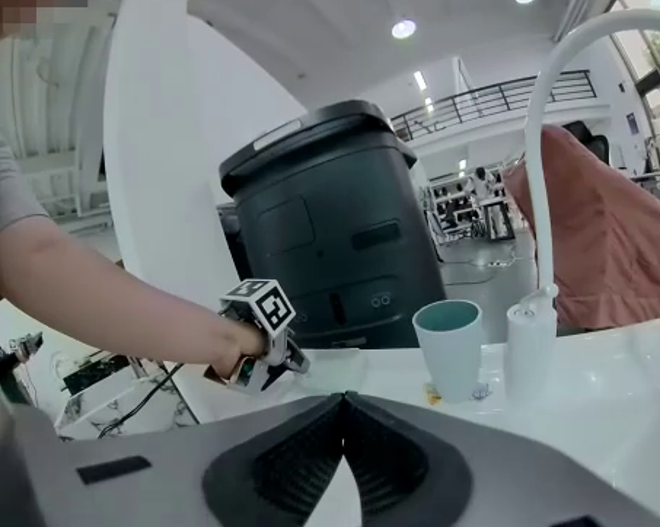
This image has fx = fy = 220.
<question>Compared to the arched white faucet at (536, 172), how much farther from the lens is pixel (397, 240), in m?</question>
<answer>0.374 meters</answer>
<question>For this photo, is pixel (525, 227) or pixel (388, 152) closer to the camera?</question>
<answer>pixel (388, 152)</answer>
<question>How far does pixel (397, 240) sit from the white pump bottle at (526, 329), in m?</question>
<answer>0.369 meters</answer>
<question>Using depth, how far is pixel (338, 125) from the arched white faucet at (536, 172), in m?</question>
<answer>0.443 meters</answer>
